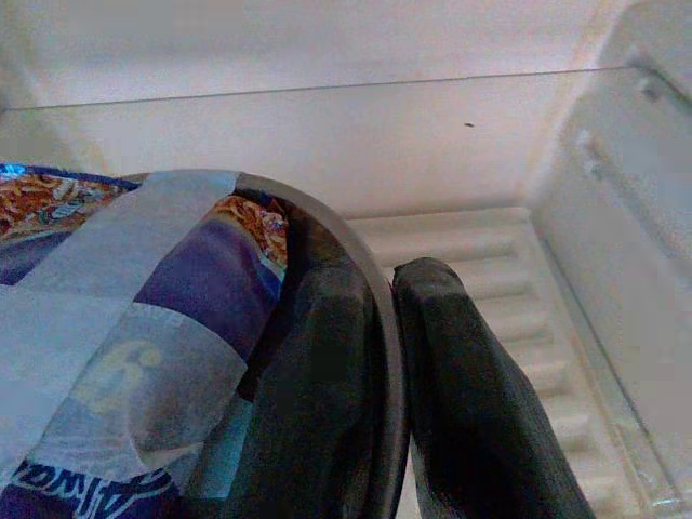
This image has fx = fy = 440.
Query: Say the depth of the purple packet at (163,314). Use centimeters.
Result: Close to 9.0 centimeters.
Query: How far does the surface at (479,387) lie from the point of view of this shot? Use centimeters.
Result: About 6.0 centimeters.
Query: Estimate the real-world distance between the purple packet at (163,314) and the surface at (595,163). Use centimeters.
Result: roughly 30.1 centimeters
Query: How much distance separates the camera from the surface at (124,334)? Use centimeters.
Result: 8.5 centimeters or so.
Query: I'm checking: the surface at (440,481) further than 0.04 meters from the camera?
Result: Yes
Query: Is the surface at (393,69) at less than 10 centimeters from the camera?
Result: No
